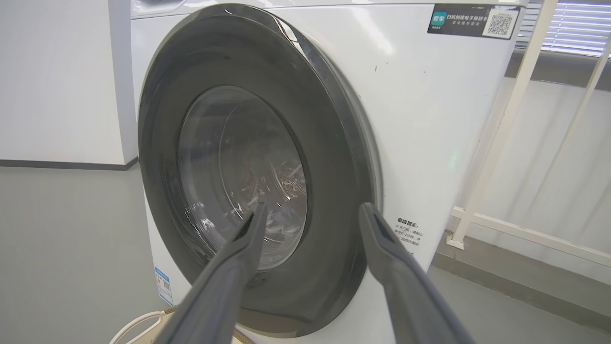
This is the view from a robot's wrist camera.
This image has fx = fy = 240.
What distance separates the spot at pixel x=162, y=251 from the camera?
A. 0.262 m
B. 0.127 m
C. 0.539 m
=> C. 0.539 m
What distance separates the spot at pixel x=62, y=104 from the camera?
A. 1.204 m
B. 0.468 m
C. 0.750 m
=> A. 1.204 m
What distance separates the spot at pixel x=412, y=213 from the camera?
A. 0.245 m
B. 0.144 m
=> A. 0.245 m
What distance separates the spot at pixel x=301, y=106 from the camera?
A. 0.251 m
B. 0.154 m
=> A. 0.251 m
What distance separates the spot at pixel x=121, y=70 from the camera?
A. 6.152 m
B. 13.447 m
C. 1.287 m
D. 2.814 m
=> C. 1.287 m
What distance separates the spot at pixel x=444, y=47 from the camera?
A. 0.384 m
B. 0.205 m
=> B. 0.205 m
